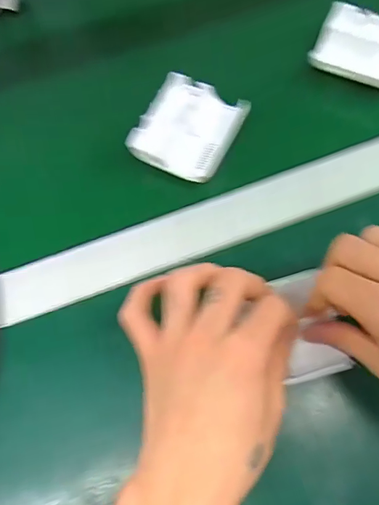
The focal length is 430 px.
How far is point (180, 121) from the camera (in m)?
0.350
